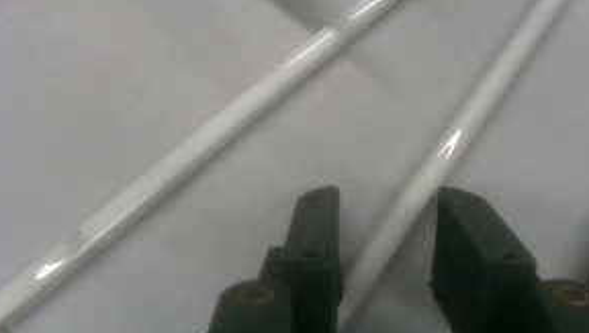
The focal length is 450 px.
**How far apart, point to point, are point (x=553, y=58) and the white chopstick at pixel (x=467, y=121)?
A. 0.01 m
B. 0.05 m
C. 0.03 m
D. 0.09 m**
C. 0.03 m

**What is the depth value of the white chopstick at pixel (x=467, y=121)?
A. 0.05 m
B. 0.11 m
C. 0.07 m**
B. 0.11 m

**how far away is point (x=520, y=107) from the camera in this shot
A. 0.16 m
B. 0.25 m
C. 0.11 m**
C. 0.11 m

**Check which of point (x=587, y=213) and point (x=328, y=297) is farther from the camera.
A. point (x=328, y=297)
B. point (x=587, y=213)**
B. point (x=587, y=213)

**does point (x=64, y=270) exceed 0.2 m in distance from the camera
A. No
B. Yes**
A. No

**Calculate the distance from point (x=520, y=107) to point (x=203, y=141).
A. 0.21 m
B. 0.34 m
C. 0.08 m
D. 0.13 m**
C. 0.08 m

**distance camera point (x=553, y=58)
A. 0.10 m
B. 0.47 m
C. 0.22 m
D. 0.99 m**
A. 0.10 m

**From the camera, how far is point (x=203, y=141)?
A. 0.12 m
B. 0.06 m**
A. 0.12 m

